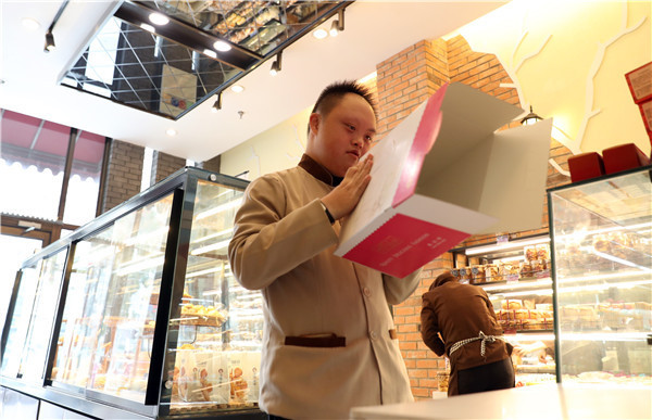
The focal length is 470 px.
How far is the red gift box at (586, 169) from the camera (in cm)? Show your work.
Edges: (568, 170), (603, 163)
Real span ≈ 10.4 cm
Span in the image = √((603 - 568)² + (170 - 163)²) = 36 px
Depth = focal length × real span / span in the image = 470 × 10.4 / 36 = 135.8 cm
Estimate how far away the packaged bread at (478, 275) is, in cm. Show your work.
Edges: (477, 265), (477, 285)
Real span ≈ 19.6 cm
Span in the image = 285 - 265 = 20 px
Depth = focal length × real span / span in the image = 470 × 19.6 / 20 = 460.6 cm
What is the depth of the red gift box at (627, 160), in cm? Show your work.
Edges: (604, 166), (647, 156)
Real span ≈ 12.4 cm
Span in the image = √((647 - 604)² + (166 - 156)²) = 44 px
Depth = focal length × real span / span in the image = 470 × 12.4 / 44 = 132.5 cm
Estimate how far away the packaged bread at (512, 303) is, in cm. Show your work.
Edges: (501, 304), (523, 304)
Real span ≈ 20.1 cm
Span in the image = 523 - 501 = 22 px
Depth = focal length × real span / span in the image = 470 × 20.1 / 22 = 429.4 cm
